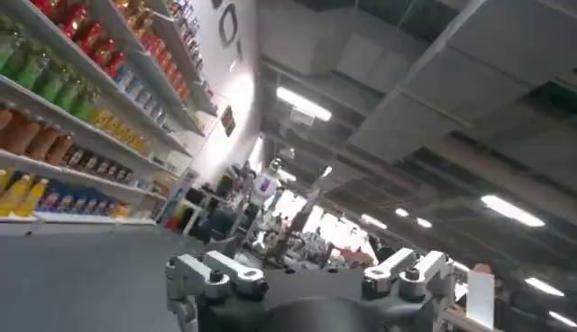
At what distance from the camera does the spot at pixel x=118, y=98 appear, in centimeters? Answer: ~209.7 cm
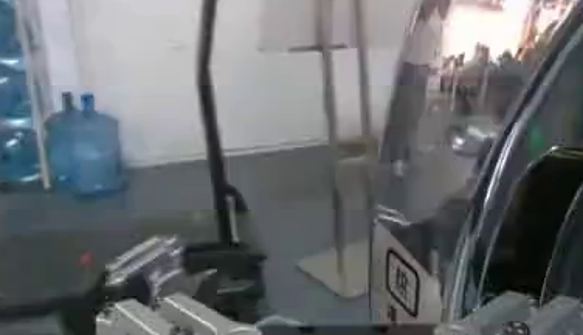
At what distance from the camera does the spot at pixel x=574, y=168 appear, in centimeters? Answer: ~16.2 cm
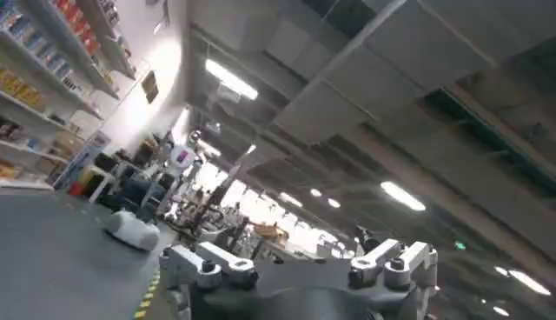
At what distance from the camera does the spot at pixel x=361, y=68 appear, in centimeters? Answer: ~335.4 cm
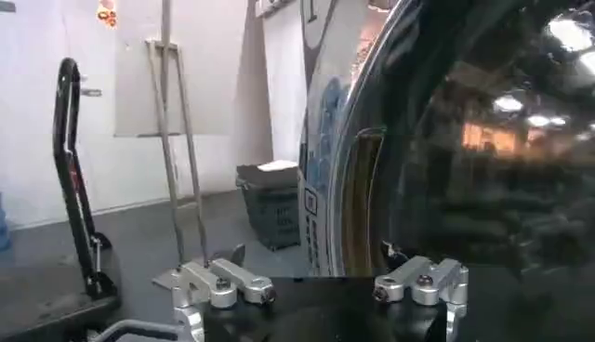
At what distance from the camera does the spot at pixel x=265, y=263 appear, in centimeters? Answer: ~162.7 cm
